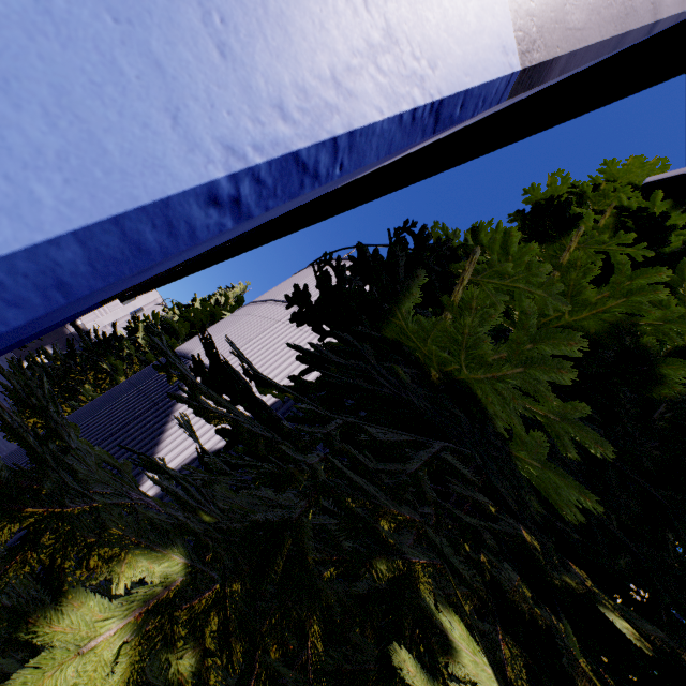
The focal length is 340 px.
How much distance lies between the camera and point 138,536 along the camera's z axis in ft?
5.96

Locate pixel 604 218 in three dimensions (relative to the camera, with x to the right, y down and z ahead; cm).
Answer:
(263, -126, 346)

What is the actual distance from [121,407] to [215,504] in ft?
20.5

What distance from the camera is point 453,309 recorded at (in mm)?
1896

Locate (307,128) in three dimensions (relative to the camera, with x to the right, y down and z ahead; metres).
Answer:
(-0.05, -0.29, 0.46)

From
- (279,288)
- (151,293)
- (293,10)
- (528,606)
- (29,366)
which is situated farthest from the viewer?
(151,293)

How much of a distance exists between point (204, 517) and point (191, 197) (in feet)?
9.34

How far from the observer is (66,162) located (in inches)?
11.8

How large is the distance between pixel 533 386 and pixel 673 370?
1.45m

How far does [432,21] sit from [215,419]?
10.1 feet

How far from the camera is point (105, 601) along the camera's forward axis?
4.79ft

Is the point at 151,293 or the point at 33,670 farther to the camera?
the point at 151,293

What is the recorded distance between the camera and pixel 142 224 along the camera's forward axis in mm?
349

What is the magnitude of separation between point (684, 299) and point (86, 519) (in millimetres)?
4015

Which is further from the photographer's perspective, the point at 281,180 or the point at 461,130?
the point at 461,130

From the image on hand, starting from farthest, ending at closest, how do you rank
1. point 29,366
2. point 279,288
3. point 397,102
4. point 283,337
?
point 279,288, point 283,337, point 29,366, point 397,102

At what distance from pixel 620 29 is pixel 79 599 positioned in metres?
3.23

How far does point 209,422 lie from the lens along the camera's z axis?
116 inches

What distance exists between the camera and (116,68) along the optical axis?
0.32 m

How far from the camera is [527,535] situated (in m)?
2.92

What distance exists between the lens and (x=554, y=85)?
14.9 feet

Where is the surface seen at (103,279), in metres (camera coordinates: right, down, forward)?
(-0.25, -0.07, 0.35)

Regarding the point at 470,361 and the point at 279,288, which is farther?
the point at 279,288
